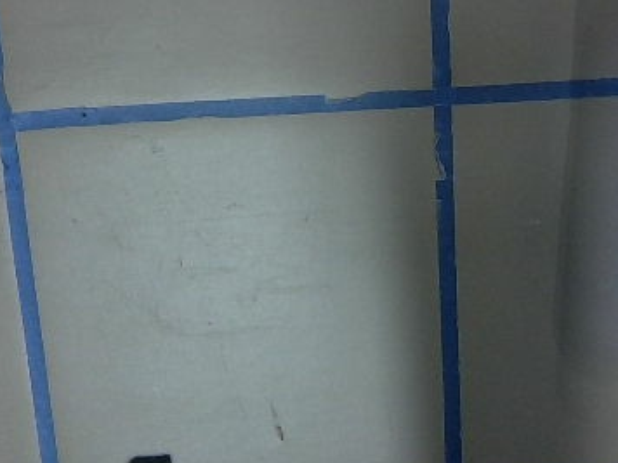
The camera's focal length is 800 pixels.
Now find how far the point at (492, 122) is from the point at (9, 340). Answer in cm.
30.3
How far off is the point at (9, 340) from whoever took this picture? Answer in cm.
48.0
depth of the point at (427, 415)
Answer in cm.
48.1
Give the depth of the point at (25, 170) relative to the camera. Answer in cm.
45.4
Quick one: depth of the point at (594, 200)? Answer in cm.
44.3
